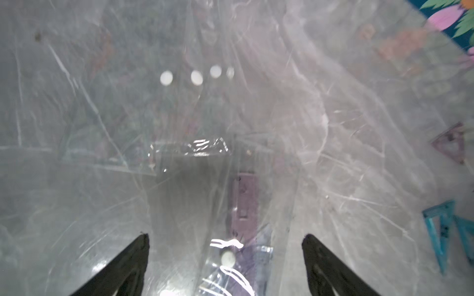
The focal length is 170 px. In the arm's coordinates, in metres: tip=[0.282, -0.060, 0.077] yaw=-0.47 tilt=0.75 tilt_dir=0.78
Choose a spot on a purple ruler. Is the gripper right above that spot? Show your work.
Purple ruler: pixel (244, 200)
Where the gripper would land: (210, 221)
Gap right in the image: about 0.035 m
Gap up in the image: about 0.018 m
Image right, in the arm's axes = (cos(yaw), sin(yaw)) = (cos(-0.47), sin(-0.47)) = (0.892, -0.453)
Image up, in the arm's axes = (-sin(yaw), cos(yaw)) = (0.453, 0.892)
Move = gap right * image right + gap up * image up = 0.035 * (0.892, -0.453) + 0.018 * (0.453, 0.892) = (0.039, 0.000) m
New position = tip + move = (0.282, -0.060) + (0.039, 0.000) = (0.321, -0.060) m
Length of the move = sqrt(0.039^2 + 0.000^2) = 0.039 m
Lined up (within 0.02 m)? 0.039 >= 0.02, so no
